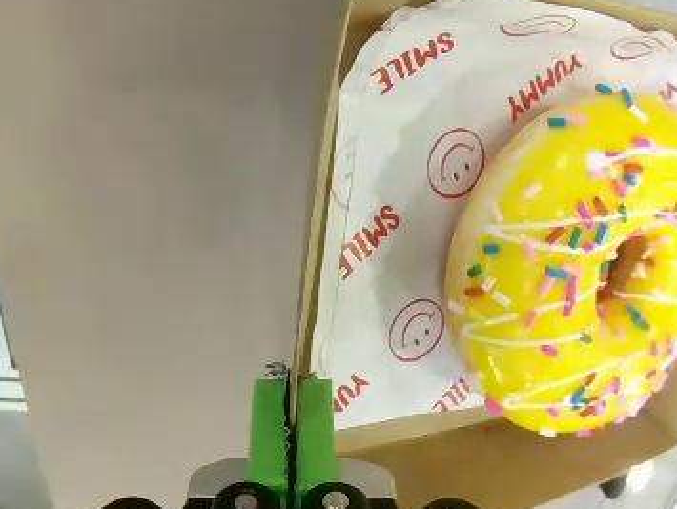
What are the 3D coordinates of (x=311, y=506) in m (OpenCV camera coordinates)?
(-0.004, 0.040, 0.105)

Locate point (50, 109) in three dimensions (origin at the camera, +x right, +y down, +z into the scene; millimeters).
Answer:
(-183, -93, 410)

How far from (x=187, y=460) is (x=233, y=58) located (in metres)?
0.34

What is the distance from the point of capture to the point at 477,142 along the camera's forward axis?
16.3cm

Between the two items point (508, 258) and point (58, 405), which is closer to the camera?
point (508, 258)

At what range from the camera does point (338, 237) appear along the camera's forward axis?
0.16 metres

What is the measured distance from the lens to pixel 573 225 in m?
0.15

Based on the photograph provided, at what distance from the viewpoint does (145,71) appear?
1.333 ft

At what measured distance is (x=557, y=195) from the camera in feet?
0.50

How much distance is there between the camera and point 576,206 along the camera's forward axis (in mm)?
153

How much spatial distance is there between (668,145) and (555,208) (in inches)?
1.48

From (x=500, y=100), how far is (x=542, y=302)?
5.0 centimetres

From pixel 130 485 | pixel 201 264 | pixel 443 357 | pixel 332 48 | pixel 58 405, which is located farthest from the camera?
pixel 130 485

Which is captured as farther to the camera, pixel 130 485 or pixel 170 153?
pixel 130 485

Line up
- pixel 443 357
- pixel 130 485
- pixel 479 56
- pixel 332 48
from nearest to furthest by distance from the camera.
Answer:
pixel 479 56 → pixel 443 357 → pixel 332 48 → pixel 130 485

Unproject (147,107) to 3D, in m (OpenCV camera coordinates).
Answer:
(-0.119, -0.093, 0.418)

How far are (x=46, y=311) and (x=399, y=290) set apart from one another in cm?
38.6

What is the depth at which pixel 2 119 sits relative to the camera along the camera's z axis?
1.336 feet

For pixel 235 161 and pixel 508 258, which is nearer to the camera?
pixel 508 258

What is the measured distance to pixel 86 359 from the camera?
506 millimetres

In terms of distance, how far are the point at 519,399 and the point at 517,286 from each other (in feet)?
0.12

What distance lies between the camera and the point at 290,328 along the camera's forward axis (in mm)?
513
